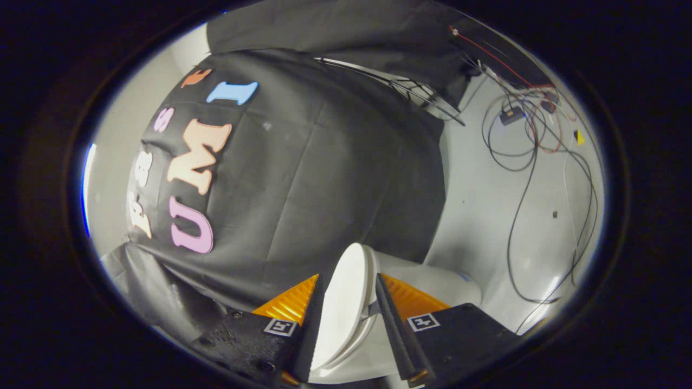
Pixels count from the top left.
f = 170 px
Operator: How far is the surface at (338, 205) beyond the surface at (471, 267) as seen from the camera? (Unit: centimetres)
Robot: The surface at (338, 205) sits 26.1 centimetres further back.
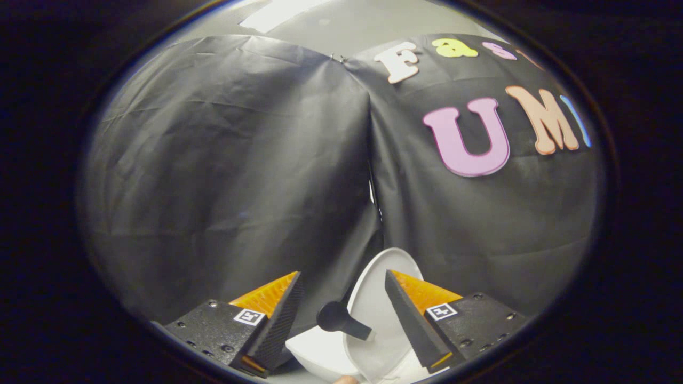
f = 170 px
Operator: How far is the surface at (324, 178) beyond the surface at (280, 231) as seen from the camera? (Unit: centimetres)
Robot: The surface at (324, 178) sits 10.6 centimetres further back.
